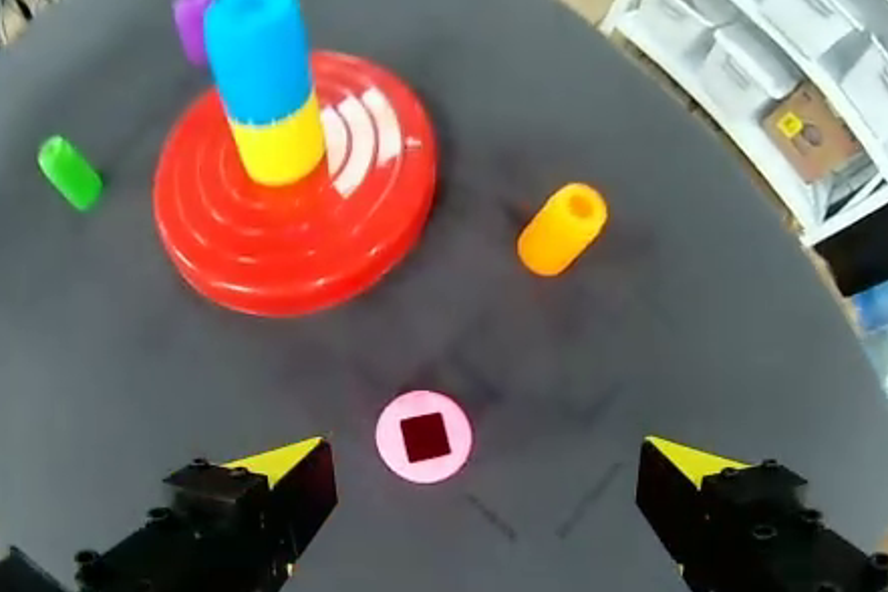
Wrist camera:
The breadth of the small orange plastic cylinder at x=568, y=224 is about 0.028 meters.
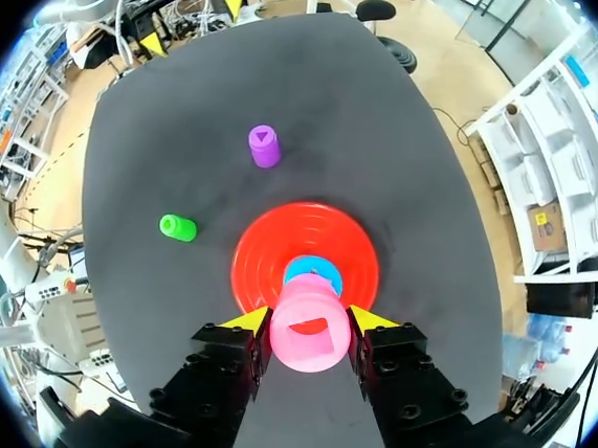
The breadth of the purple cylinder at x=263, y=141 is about 0.031 meters.
